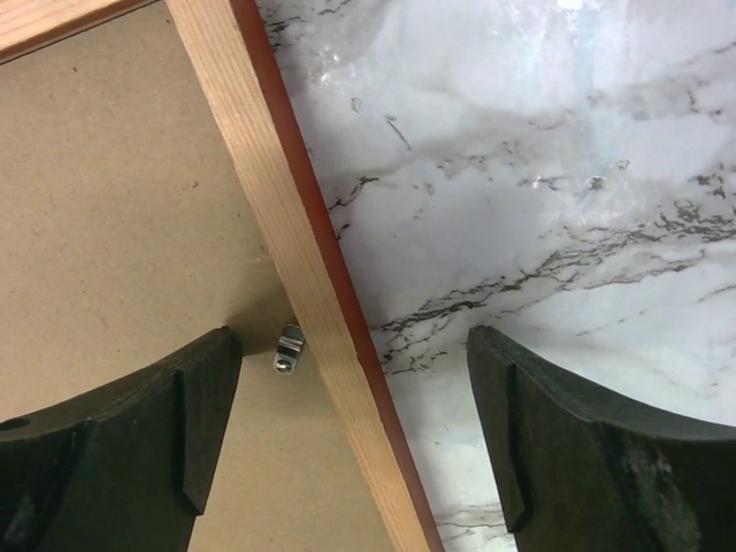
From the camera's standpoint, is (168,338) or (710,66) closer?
(710,66)

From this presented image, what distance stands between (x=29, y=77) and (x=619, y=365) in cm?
20.1

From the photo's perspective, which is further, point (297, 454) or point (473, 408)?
point (297, 454)

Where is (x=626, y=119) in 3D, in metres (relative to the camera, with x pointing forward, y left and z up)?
(0.117, -0.067, 0.042)

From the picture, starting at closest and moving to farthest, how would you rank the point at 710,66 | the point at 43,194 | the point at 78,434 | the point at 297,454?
the point at 78,434
the point at 710,66
the point at 43,194
the point at 297,454

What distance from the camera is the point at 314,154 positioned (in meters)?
0.13

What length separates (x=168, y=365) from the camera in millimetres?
108

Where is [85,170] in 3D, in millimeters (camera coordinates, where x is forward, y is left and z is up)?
(138, 88, 33)

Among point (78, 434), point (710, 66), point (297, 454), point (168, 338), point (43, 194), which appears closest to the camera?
point (78, 434)

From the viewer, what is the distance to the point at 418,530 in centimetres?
17.2

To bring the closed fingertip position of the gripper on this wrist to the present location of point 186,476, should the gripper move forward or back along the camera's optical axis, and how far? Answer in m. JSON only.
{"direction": "back", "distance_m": 0.047}

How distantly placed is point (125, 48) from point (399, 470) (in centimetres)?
15.5

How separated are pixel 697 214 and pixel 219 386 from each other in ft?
0.47

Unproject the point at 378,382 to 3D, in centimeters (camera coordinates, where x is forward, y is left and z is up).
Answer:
(15.5, -0.3, -3.6)

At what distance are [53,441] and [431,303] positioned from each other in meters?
0.11

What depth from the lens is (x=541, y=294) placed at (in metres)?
0.14

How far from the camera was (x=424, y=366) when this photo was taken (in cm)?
16.0

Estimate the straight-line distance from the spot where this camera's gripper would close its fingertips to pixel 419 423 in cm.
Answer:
4.9

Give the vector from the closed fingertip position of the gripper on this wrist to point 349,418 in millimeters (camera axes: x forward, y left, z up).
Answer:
(3, 1, -27)

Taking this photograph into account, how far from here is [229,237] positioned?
0.14 meters

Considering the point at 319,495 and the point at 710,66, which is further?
the point at 319,495

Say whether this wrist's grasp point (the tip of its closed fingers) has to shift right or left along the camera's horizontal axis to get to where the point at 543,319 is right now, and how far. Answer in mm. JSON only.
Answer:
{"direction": "right", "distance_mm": 62}

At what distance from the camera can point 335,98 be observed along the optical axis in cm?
12.3

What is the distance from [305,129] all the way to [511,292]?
0.262 feet

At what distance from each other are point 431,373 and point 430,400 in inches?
0.51

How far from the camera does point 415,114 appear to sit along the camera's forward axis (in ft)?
0.40

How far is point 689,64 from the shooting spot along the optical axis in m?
0.11
